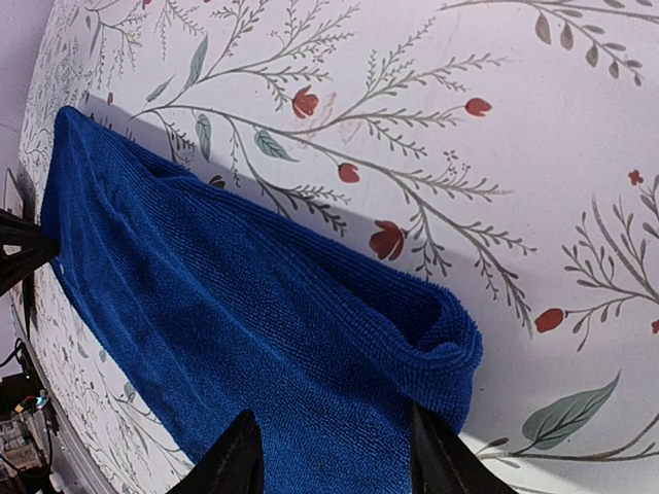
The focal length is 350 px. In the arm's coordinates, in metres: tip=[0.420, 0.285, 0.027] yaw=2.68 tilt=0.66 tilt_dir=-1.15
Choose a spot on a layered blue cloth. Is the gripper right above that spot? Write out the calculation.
Layered blue cloth: pixel (228, 309)
Spot straight below the gripper: (355, 406)
Gap right in the image ≈ -0.049 m
Gap up in the image ≈ 0.028 m
Image right, in the arm's axes = (cos(yaw), sin(yaw)) = (cos(2.68), sin(2.68)) = (-0.895, 0.445)
Image up, in the arm's axes = (-sin(yaw), cos(yaw)) = (-0.445, -0.895)
Move = gap right × image right + gap up × image up = -0.049 × (-0.895, 0.445) + 0.028 × (-0.445, -0.895) = (0.031, -0.047) m
Target = tip + move = (0.420, 0.285) + (0.031, -0.047) = (0.451, 0.238) m
Distance to move = √(0.031² + (-0.047)²) = 0.056 m
Lined up (within 0.02 m)? 0.056 ≥ 0.02, so no
